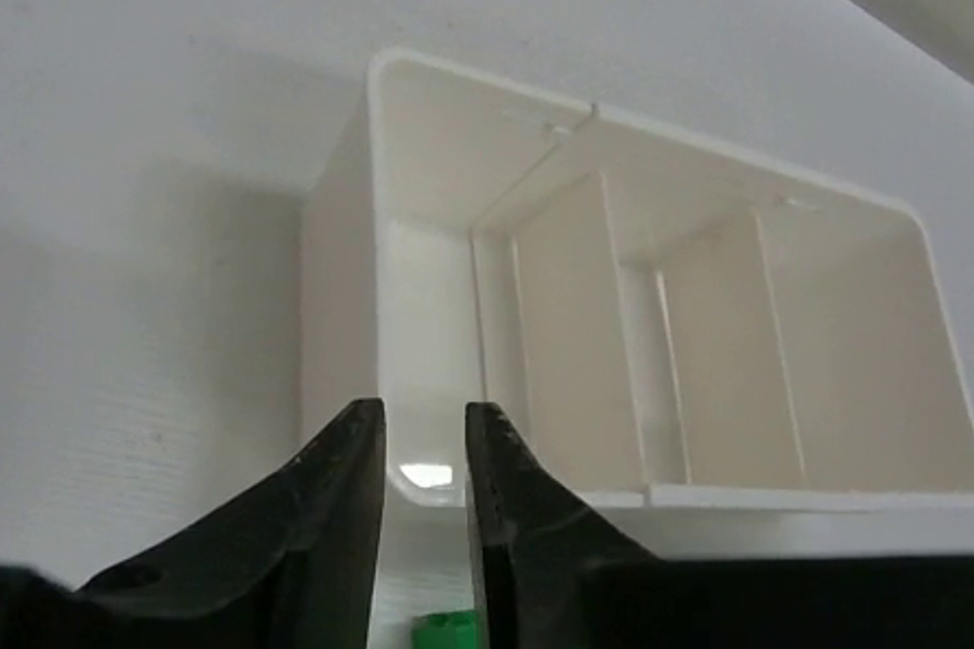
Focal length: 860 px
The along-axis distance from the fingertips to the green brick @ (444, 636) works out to 0.7 in.
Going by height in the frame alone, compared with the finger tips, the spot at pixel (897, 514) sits lower.
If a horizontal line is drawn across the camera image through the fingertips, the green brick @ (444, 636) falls below it.
